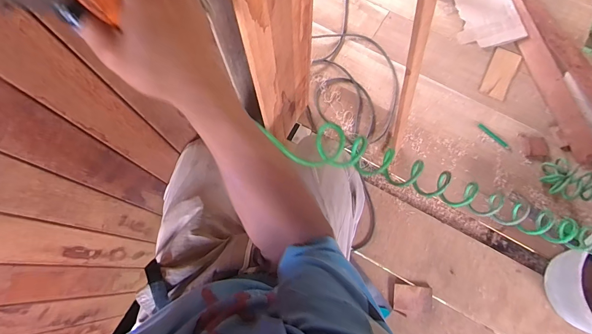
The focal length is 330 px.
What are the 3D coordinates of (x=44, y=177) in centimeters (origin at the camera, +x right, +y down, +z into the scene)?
(-32.7, 1.4, 43.2)

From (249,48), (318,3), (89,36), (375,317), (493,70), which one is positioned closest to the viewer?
(89,36)

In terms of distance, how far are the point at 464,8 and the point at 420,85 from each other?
1.105ft

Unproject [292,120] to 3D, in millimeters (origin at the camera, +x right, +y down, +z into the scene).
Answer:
(-9, -134, 969)

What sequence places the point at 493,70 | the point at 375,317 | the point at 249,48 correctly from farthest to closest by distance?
1. the point at 493,70
2. the point at 249,48
3. the point at 375,317

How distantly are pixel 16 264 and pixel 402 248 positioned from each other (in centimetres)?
79.8

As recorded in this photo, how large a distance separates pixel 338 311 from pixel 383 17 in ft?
3.62

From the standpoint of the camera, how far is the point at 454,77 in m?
1.06

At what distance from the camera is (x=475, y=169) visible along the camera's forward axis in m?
0.93

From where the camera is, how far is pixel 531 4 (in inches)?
42.64

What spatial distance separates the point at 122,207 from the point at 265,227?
376 millimetres

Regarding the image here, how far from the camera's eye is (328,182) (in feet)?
2.15

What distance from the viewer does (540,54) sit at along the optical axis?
3.300ft

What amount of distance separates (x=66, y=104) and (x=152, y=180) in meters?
0.27

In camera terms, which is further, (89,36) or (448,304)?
(448,304)

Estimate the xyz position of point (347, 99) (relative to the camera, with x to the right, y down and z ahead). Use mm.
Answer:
(160, -211, 1035)

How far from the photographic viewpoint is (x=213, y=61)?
0.926 ft

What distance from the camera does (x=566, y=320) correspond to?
2.456 ft

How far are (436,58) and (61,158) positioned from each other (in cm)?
108.1

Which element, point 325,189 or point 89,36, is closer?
point 89,36

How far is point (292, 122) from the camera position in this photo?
97.2cm

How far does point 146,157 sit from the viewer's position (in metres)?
0.60
